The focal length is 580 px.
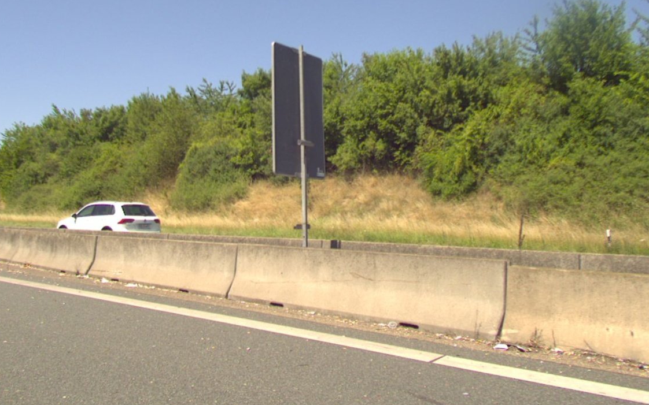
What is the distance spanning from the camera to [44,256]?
1235 cm

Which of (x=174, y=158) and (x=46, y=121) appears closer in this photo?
(x=174, y=158)

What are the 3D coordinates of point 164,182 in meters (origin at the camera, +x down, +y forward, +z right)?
(-1.65, 48.59, -13.84)

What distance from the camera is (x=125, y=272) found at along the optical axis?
1018 centimetres

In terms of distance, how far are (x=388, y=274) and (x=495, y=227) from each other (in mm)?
23264

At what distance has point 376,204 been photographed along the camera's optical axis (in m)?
34.5

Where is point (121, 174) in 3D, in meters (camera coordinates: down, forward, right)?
(-2.49, 50.24, -18.26)

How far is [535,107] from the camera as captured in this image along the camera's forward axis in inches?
1300

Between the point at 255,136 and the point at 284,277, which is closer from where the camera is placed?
the point at 284,277

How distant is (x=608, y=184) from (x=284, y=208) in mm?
18460

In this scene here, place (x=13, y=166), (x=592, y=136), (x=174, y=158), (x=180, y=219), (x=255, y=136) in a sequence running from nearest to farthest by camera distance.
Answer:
(x=180, y=219)
(x=592, y=136)
(x=255, y=136)
(x=174, y=158)
(x=13, y=166)

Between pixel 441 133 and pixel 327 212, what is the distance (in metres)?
7.94

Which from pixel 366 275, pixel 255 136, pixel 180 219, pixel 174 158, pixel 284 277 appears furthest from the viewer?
pixel 174 158

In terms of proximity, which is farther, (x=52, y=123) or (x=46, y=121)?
(x=46, y=121)

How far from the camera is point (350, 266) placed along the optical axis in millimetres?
7324

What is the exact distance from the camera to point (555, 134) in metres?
31.5

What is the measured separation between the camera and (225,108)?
2217 inches

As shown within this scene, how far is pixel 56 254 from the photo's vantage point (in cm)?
1204

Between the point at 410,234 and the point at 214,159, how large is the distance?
69.1 feet

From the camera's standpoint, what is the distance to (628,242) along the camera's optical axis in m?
22.7

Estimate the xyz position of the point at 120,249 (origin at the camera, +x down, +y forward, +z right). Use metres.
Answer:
(0.85, 10.42, -3.80)

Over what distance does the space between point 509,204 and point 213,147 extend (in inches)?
1027

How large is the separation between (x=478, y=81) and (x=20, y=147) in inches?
2025
